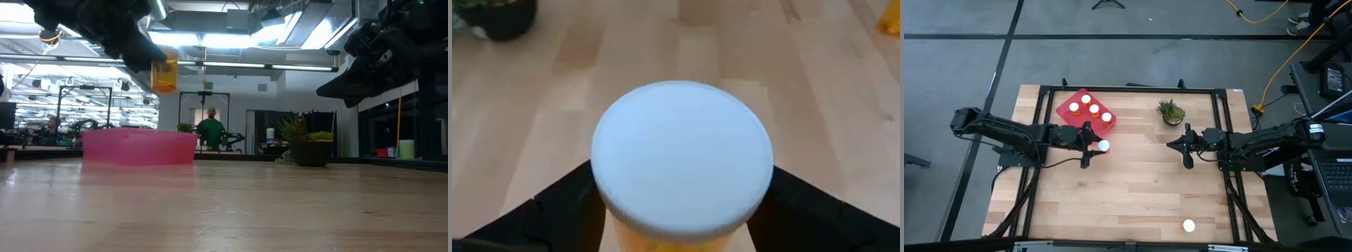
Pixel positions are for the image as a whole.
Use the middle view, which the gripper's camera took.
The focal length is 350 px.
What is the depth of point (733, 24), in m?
0.443
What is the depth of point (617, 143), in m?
0.088
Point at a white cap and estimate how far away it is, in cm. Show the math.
Pixel: (681, 156)
Edges: (591, 160), (773, 160)
Size in pixels = 773 - 591 = 182 px
Actual size ≈ 4.4 cm
Depth = focal length · actual size / size in pixels = 350 · 4.4 / 182 = 8.5 cm
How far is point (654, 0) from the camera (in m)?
0.484
